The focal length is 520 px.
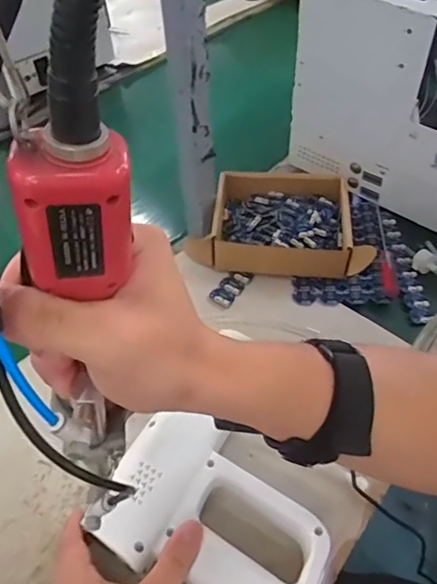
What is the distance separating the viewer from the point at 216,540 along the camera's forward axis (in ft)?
1.348

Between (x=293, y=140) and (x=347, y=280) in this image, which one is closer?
(x=347, y=280)

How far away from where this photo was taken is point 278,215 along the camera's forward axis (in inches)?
25.54

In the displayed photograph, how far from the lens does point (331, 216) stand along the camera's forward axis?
25.49 inches

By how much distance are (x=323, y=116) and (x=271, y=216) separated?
0.507ft

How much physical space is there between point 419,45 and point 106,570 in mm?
567

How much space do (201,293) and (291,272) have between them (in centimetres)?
11.1

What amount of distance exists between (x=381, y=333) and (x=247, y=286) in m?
0.164

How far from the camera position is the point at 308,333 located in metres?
0.591

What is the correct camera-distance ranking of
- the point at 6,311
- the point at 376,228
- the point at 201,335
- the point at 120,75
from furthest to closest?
the point at 120,75
the point at 376,228
the point at 201,335
the point at 6,311

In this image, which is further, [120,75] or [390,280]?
[120,75]

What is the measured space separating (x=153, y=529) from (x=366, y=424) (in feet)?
0.698

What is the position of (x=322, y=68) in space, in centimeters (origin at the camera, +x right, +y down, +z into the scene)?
(12.8, -27.6, 60.8)

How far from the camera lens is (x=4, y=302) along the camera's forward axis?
21.2 cm

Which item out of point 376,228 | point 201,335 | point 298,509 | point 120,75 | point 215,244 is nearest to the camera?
point 201,335

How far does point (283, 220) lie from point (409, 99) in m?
0.209

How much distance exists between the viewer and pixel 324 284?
61.6 centimetres

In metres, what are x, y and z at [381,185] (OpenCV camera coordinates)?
(0.220, -0.145, 0.675)

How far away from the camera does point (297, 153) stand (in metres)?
0.741

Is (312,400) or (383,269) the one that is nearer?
(312,400)

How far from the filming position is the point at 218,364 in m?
0.258

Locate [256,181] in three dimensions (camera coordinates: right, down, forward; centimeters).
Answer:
(5.2, -15.0, 68.6)

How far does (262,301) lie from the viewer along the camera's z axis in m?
0.610
